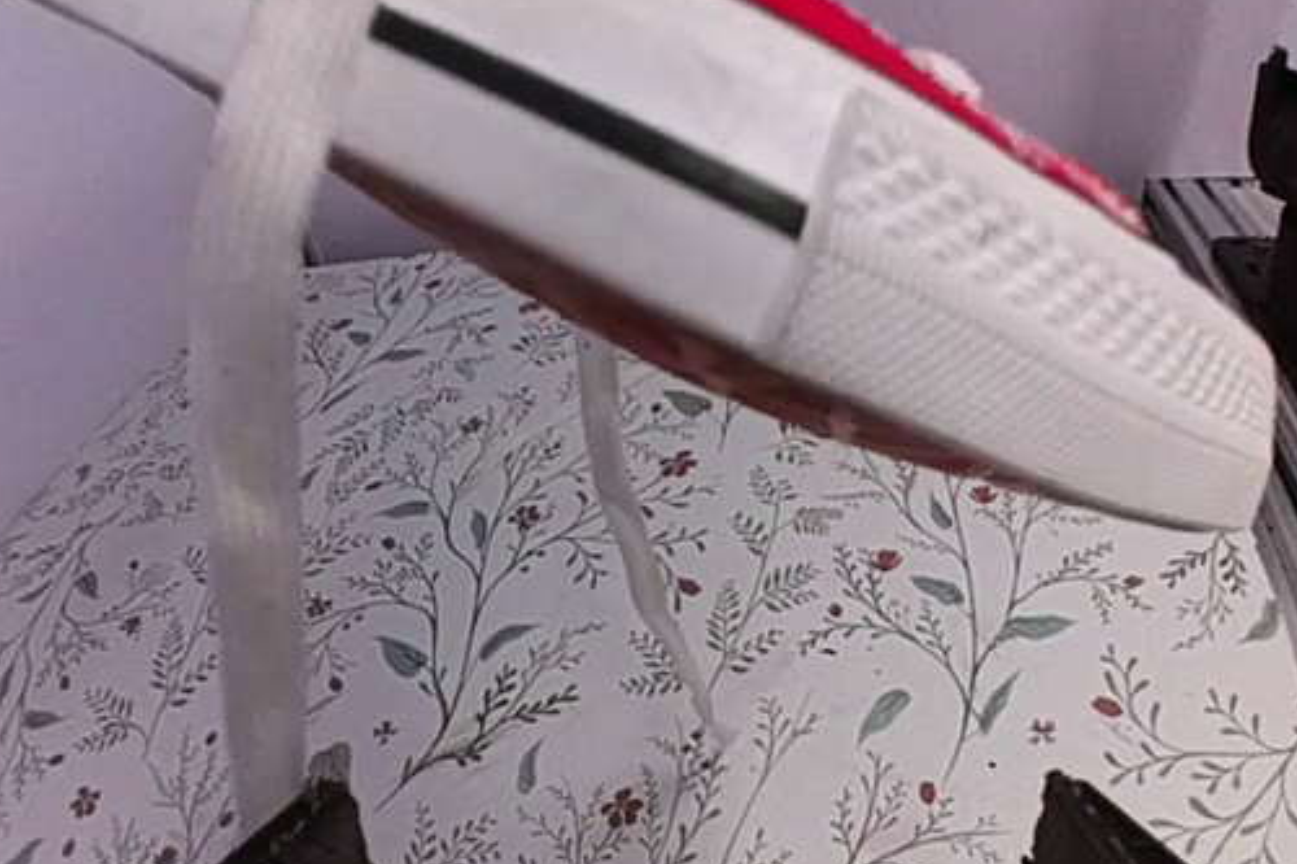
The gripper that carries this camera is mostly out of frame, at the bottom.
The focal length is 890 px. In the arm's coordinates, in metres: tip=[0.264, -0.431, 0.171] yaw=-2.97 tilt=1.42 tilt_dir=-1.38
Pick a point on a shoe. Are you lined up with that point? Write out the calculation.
Shoe: at (629, 110)
Where the gripper would land, going straight down: below the picture
Error right in the picture ≈ 0.006 m
Error up in the picture ≈ 0.016 m
Picture right, in the arm's axes = (cos(yaw), sin(yaw)) = (cos(-2.97), sin(-2.97)) = (-0.985, -0.171)
Picture up, in the arm's axes = (-sin(yaw), cos(yaw)) = (0.171, -0.985)
Move = error right × picture right + error up × picture up = 0.006 × (-0.985, -0.171) + 0.016 × (0.171, -0.985) = (-0.003, -0.017) m
New position = tip + move = (0.264, -0.431) + (-0.003, -0.017) = (0.261, -0.448) m
Length of the move = √((-0.003)² + (-0.017)²) = 0.017 m
Lined up (within 0.02 m)? 0.017 < 0.02, so yes
